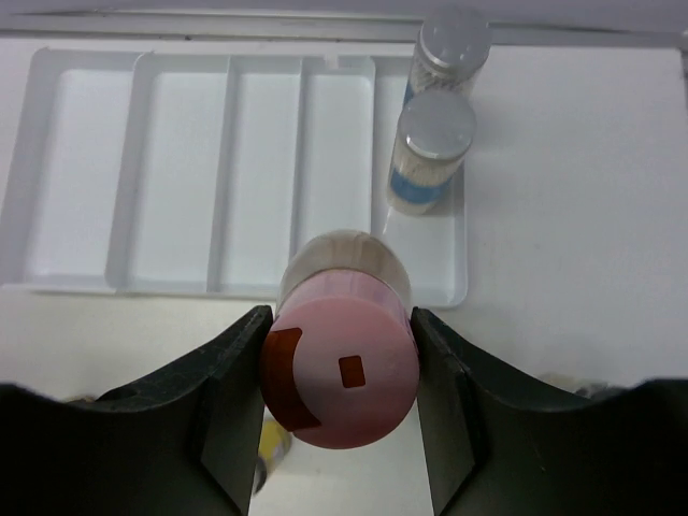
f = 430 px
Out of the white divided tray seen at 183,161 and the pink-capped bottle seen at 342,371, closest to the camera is the pink-capped bottle.
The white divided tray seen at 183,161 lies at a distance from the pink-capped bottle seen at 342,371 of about forty-two centimetres.
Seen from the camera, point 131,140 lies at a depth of forty-eight centimetres.
